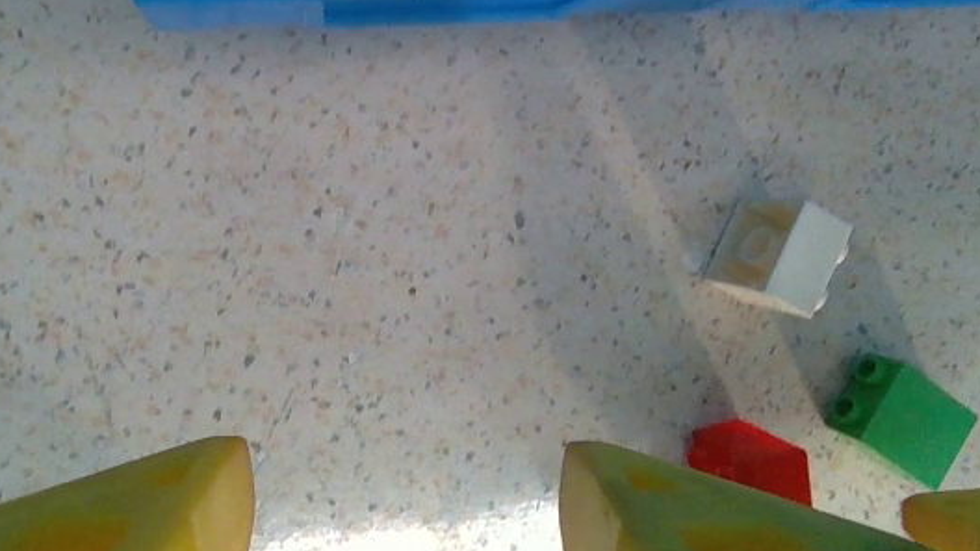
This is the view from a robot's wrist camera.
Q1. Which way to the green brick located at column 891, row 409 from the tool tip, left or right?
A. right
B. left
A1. A.

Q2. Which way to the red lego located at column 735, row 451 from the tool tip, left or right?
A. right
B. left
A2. A.

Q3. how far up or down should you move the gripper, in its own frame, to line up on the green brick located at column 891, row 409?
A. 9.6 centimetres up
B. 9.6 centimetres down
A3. B.

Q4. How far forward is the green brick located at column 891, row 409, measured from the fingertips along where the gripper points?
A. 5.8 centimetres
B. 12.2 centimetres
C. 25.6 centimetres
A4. B.

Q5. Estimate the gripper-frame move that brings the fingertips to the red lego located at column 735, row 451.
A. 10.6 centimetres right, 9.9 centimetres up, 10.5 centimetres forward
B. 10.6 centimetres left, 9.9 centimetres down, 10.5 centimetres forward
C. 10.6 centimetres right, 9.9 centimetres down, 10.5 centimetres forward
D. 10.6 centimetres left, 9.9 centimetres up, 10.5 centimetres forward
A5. C.

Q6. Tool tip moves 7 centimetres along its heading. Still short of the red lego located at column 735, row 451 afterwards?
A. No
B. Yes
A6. B.

